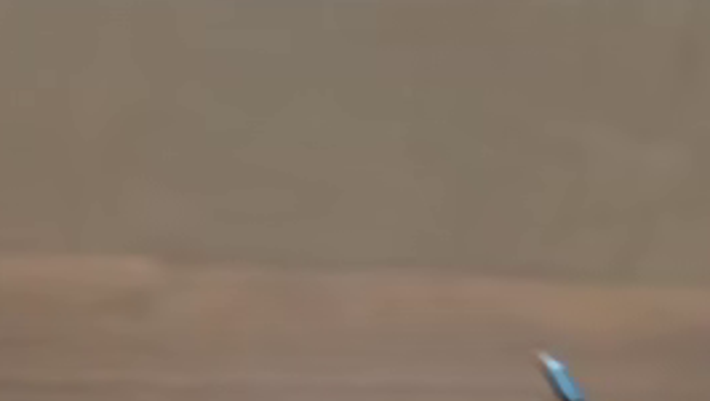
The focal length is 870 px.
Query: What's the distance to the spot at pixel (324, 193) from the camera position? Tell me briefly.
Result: The spot at pixel (324, 193) lies at roughly 24.9 inches from the camera.
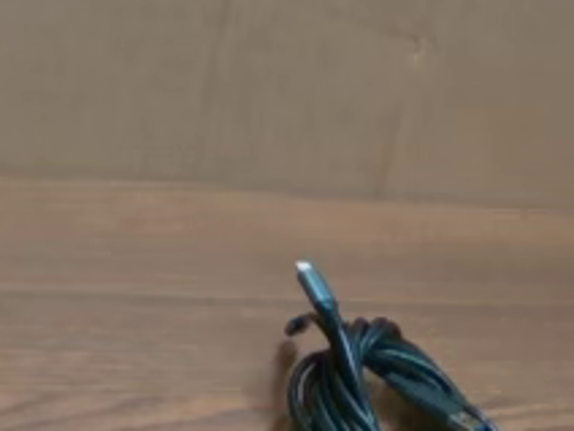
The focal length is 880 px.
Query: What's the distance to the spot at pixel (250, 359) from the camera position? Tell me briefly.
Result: The spot at pixel (250, 359) lies at roughly 17.6 inches from the camera.
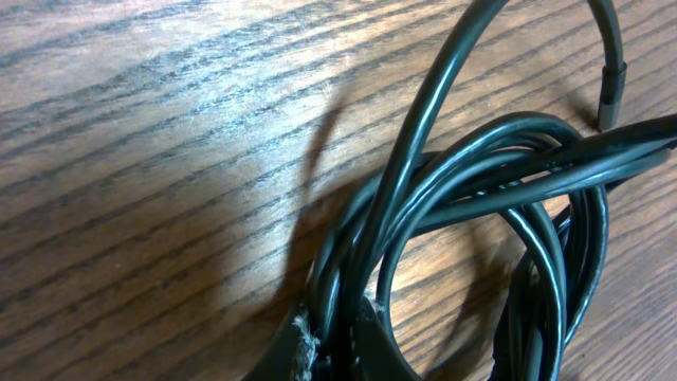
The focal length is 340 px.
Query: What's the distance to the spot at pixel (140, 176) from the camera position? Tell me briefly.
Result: The spot at pixel (140, 176) lies at roughly 3.3 inches from the camera.
